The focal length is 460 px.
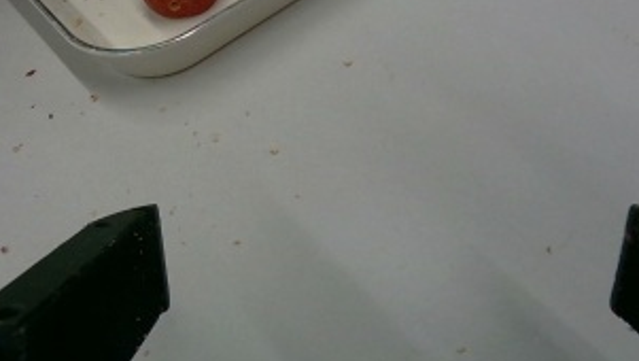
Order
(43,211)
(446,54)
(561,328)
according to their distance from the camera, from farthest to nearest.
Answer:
(446,54)
(43,211)
(561,328)

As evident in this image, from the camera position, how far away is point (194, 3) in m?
0.173

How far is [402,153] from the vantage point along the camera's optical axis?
0.477 feet

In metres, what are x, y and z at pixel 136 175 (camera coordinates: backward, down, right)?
(-0.148, -0.002, -0.057)

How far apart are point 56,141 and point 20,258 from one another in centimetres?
4.1

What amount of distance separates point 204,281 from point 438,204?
0.070m

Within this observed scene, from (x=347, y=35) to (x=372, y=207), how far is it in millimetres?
73

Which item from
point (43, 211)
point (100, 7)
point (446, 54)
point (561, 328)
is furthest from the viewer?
point (100, 7)

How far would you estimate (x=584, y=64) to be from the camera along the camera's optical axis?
0.159 metres

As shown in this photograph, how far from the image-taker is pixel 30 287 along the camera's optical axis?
0.209ft

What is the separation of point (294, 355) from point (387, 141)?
0.071 metres

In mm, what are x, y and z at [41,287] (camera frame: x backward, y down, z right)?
(-63, 14, -37)

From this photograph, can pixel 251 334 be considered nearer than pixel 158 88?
Yes

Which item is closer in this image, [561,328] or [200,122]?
[561,328]

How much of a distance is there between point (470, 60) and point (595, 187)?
6.1 centimetres

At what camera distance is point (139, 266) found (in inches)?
3.20

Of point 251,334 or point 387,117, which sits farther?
point 387,117

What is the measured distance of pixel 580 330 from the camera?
4.48 inches

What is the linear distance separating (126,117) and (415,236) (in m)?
0.105

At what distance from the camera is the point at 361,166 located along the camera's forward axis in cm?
14.4

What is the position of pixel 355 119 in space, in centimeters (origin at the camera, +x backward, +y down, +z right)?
(-15.3, -2.0, 1.2)

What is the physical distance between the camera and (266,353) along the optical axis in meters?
0.118

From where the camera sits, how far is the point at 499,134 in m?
0.146
